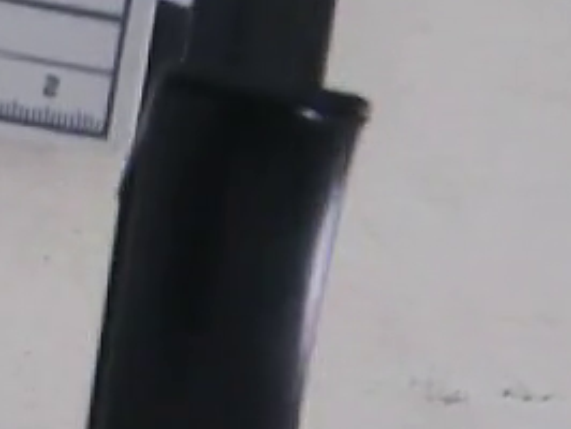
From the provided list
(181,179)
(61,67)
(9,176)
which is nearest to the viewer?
(181,179)

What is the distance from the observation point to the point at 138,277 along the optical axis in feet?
0.267

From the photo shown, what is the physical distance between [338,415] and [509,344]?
1.43 inches

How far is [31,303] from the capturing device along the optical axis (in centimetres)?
20.0

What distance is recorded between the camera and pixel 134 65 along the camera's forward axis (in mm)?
161

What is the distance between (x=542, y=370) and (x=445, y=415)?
21mm

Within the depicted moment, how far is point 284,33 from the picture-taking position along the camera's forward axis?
83 millimetres

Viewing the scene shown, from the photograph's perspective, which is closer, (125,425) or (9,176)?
(125,425)

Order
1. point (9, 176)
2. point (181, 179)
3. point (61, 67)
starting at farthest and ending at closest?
point (9, 176)
point (61, 67)
point (181, 179)

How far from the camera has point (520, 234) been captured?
0.214m

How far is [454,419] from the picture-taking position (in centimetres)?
21.6

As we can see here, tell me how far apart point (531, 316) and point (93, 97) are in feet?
0.335

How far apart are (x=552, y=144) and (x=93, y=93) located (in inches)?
3.76

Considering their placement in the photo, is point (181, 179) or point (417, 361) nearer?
point (181, 179)

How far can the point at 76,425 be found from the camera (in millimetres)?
205

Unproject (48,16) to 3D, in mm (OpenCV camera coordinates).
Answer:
(-36, -30, 157)

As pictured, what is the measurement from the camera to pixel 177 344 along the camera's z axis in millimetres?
80

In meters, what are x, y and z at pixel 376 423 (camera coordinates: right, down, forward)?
(0.018, 0.042, 0.214)

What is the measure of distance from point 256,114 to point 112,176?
0.125 metres

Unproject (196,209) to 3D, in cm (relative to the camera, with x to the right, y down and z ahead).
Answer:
(-0.7, 0.0, 8.0)

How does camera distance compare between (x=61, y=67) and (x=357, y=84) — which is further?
(x=357, y=84)

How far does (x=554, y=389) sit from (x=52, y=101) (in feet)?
0.387

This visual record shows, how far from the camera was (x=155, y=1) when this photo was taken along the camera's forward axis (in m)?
0.160
